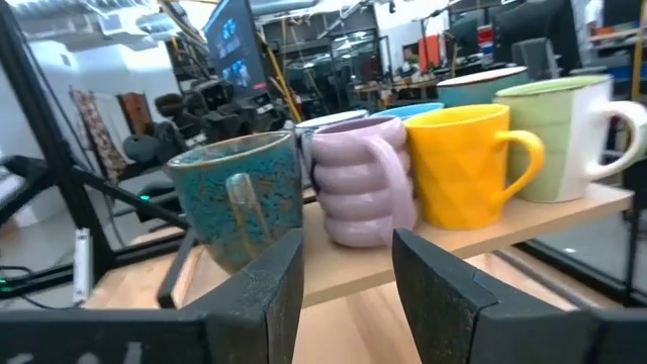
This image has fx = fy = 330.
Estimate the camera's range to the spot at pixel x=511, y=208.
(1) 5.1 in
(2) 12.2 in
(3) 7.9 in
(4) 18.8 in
(2) 12.2 in
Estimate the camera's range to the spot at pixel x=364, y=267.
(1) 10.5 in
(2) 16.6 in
(1) 10.5 in
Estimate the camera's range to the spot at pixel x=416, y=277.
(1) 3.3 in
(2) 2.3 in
(1) 3.3 in
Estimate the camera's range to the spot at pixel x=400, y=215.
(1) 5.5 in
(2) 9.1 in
(2) 9.1 in
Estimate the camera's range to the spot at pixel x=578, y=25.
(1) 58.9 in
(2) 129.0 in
(2) 129.0 in
